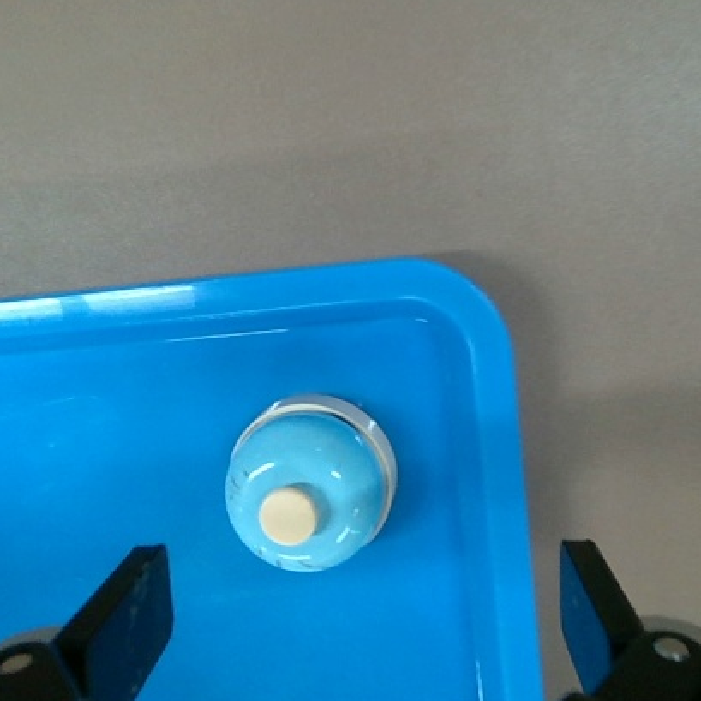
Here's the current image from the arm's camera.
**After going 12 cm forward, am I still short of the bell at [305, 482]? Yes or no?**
no

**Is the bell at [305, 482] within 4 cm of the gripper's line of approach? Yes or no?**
yes

